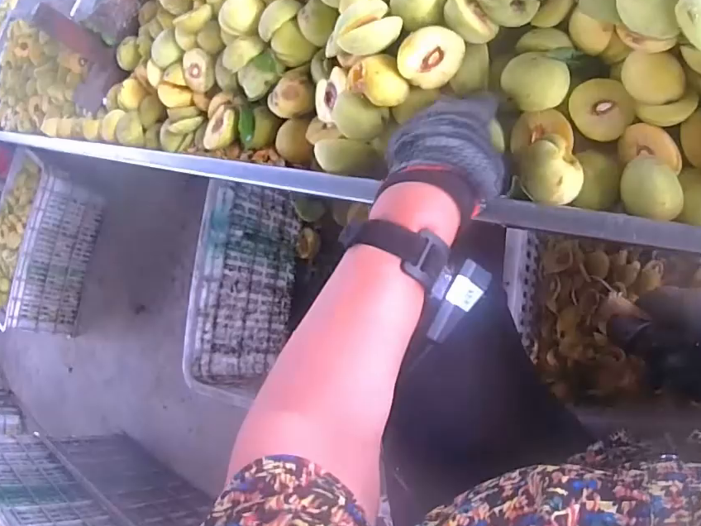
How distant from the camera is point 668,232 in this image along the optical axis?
13.12 inches

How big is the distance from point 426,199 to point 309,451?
19.0 cm

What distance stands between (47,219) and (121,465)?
0.71 meters

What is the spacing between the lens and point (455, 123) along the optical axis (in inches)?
15.20

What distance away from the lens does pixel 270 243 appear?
0.97 m

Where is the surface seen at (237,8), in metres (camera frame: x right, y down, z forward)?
(-0.151, -0.301, 0.558)

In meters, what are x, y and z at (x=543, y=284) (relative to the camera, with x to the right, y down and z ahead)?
(0.244, 0.031, 0.616)

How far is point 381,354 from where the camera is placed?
1.107 feet

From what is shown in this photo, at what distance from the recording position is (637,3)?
306 mm

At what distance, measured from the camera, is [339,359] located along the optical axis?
322 mm

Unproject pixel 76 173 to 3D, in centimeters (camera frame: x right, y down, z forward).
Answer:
(-84.8, -24.0, 137.4)

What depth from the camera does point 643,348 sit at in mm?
308

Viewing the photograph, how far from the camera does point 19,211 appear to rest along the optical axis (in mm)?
1355

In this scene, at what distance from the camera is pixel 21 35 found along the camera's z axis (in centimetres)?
105.0
